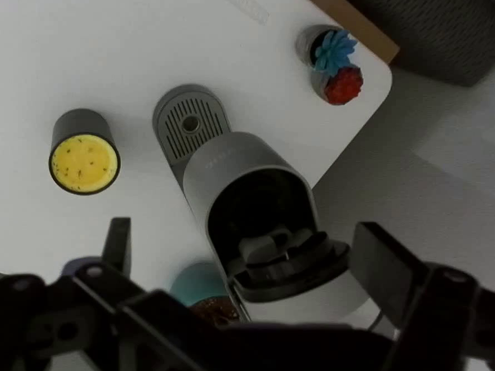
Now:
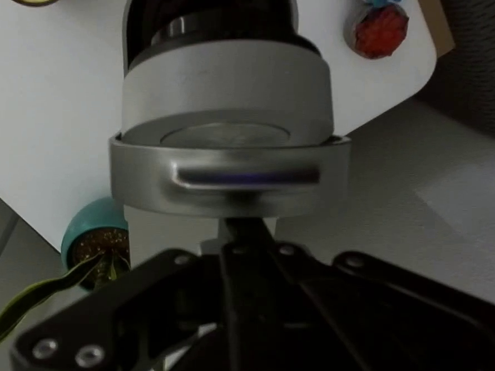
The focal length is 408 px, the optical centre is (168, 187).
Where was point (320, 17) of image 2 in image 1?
[291, 85]
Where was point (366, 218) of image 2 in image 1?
[385, 190]
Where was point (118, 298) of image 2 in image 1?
on the gripper
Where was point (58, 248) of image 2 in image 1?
hidden
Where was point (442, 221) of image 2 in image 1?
[447, 174]
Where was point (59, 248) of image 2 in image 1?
hidden
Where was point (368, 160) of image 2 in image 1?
[365, 136]
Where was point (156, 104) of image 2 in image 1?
hidden
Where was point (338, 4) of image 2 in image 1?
[301, 71]
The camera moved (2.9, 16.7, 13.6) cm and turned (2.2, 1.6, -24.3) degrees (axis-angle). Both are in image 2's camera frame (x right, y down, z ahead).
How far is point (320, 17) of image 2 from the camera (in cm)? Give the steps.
In image 1: (291, 85)
Lens distortion: small
With the camera's turn undone = (291, 85) rotated by (-2.2, -1.6, 24.3) degrees = (306, 158)
Shift in y = 158 - 17 = 141 px
Pixels from centre = 158 - 187 = -29 px
Depth = (focal length * move down - pixels from centre * move ahead) / shift = (408 * 16.7 - (-29) * 13.6) / 141 = (6813.6 - (-394.4)) / 141 = 7208 / 141 = 51.1 cm
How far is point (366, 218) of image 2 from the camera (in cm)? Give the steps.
In image 1: (385, 190)
Lens distortion: small
With the camera's turn undone = (385, 190) rotated by (-2.2, -1.6, 24.3) degrees = (349, 291)
Shift in y = 291 - 218 = 73 px
Pixels from centre = 291 - 187 = 104 px
Depth = (focal length * move down - pixels from centre * move ahead) / shift = (408 * 16.7 - 104 * 13.6) / 73 = (6813.6 - 1414.4) / 73 = 5399.2 / 73 = 74.0 cm
